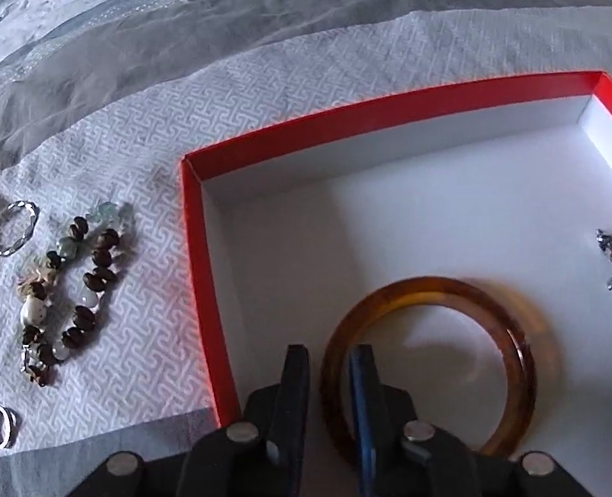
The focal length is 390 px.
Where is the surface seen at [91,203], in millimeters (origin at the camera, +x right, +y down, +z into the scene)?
(-109, -23, 177)

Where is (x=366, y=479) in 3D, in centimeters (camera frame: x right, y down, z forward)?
(1.1, 4.6, 6.8)

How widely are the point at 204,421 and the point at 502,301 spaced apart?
119 mm

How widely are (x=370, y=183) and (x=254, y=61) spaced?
110 millimetres

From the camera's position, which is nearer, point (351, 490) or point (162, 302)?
point (351, 490)

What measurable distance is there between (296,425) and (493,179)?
138mm

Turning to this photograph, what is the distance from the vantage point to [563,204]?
0.152 metres

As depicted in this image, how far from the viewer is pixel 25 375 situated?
0.462 ft

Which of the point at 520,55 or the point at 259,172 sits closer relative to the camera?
the point at 259,172

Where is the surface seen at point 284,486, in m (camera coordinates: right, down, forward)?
(-0.005, 0.045, 0.065)

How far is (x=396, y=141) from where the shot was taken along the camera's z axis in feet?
0.518

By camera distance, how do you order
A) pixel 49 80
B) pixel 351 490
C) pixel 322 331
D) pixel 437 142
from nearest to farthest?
pixel 351 490 → pixel 322 331 → pixel 437 142 → pixel 49 80

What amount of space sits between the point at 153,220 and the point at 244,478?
127 mm

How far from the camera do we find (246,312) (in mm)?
142

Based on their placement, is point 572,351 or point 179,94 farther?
point 179,94

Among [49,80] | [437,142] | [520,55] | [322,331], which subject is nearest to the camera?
[322,331]

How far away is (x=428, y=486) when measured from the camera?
0.194ft

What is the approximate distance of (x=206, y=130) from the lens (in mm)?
188

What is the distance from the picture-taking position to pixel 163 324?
143 millimetres

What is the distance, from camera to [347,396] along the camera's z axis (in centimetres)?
12.0

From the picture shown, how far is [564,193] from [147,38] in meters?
0.296

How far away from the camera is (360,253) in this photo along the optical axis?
15.0 centimetres

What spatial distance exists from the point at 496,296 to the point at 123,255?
0.156m
